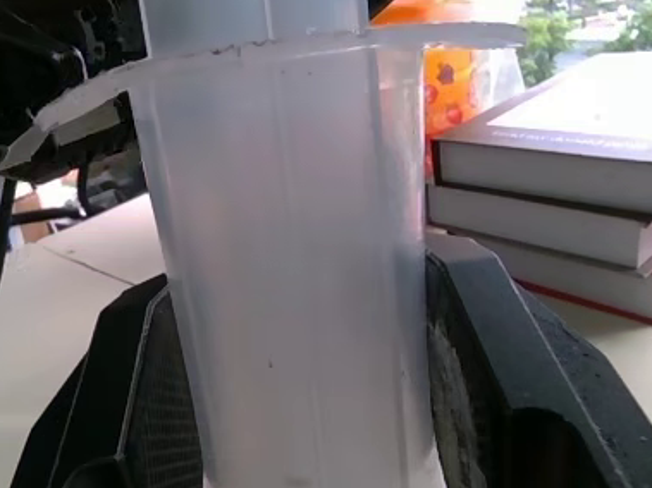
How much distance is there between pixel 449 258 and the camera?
0.087 m

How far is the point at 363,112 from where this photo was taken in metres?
0.078

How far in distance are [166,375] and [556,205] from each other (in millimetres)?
374

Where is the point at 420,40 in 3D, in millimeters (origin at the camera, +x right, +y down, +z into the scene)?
(11, -23, 78)

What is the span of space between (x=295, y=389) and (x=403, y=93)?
0.039 metres

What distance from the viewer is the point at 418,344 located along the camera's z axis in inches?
3.48

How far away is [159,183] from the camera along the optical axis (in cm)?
8.3

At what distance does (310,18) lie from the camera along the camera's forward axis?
79 millimetres

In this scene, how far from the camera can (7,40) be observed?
131 mm

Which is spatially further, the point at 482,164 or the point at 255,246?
the point at 482,164

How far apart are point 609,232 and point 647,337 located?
0.199 ft

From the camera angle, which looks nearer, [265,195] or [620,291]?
[265,195]

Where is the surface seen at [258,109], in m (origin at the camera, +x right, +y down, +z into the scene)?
(-0.008, -0.015, 0.076)

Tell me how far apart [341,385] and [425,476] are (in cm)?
1.9

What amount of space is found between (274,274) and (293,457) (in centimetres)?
2.7

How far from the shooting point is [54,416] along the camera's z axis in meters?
0.067

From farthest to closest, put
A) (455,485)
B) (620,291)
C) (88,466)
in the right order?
1. (620,291)
2. (455,485)
3. (88,466)

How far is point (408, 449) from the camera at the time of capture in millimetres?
92

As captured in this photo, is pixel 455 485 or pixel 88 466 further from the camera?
pixel 455 485

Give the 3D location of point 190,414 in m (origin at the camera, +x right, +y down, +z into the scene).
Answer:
(-0.018, 0.023, 0.090)

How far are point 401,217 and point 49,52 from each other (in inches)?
3.52

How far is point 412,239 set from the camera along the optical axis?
8.5 cm

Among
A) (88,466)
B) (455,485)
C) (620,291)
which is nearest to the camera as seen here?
(88,466)
